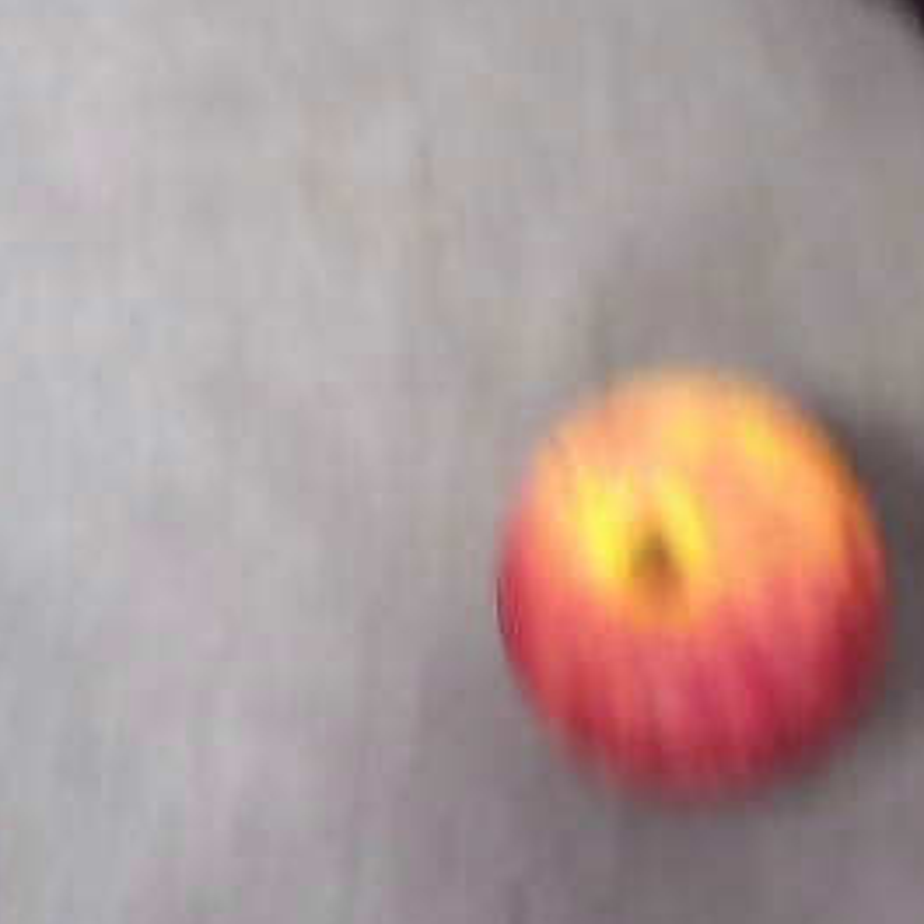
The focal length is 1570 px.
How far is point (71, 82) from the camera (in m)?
0.427
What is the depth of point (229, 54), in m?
0.415
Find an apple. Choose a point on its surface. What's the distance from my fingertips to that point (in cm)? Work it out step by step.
Where the fingertips would meet: pixel (548, 849), depth: about 13.4 cm
Apple: pixel (698, 558), depth: about 27.5 cm
Ahead = object depth - fingertip depth = 27.5 - 13.4 = 14.1 cm
Right of the fingertips: about 2.6 cm
Down from the fingertips: about -2.3 cm
Distance = sqrt(ahead^2 + right^2 + down^2) = sqrt(14.1^2 + 2.6^2 + (-2.3)^2) = 14.5 cm
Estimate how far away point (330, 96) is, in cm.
40.2
